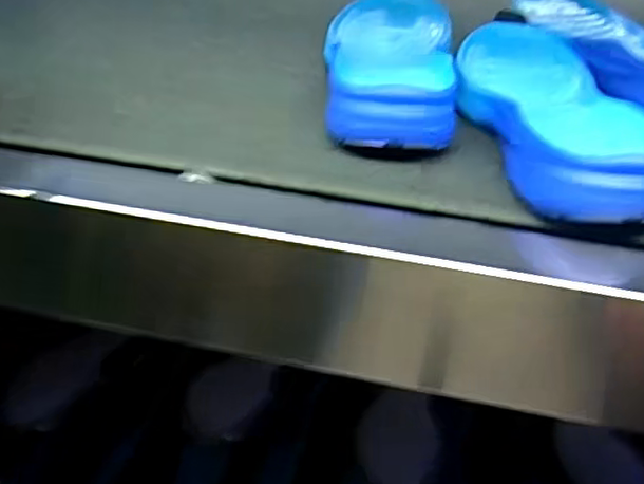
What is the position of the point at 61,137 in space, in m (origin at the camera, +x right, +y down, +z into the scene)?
(-0.169, -0.067, 0.437)

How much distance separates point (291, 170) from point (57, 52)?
0.277 m

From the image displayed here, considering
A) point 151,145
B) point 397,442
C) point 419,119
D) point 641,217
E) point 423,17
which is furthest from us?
point 397,442

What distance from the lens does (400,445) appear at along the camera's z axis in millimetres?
667

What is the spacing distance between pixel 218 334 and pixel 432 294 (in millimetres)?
265

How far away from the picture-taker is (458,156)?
43.2 centimetres

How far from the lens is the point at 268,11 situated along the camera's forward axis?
25.96 inches

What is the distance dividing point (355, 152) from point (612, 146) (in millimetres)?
155

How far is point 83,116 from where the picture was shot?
1.524 feet

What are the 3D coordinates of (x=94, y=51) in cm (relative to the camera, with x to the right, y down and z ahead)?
(-19.3, -16.1, 57.1)

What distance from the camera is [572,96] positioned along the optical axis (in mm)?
473

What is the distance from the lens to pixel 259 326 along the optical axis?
73.1 centimetres

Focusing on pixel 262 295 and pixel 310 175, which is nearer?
pixel 310 175

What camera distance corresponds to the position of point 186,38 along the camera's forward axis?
0.593 metres

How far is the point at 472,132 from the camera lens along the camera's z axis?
0.460 meters

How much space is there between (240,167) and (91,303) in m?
0.301

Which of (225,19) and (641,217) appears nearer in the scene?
(641,217)

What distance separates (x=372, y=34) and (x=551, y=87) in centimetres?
15.0

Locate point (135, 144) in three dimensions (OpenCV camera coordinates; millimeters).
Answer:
(-122, -64, 439)

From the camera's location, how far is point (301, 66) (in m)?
0.529

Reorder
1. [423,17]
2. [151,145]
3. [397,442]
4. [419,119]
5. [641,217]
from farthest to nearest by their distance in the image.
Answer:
[397,442], [423,17], [151,145], [419,119], [641,217]

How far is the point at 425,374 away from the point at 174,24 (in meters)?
0.483

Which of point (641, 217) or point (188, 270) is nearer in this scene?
point (641, 217)
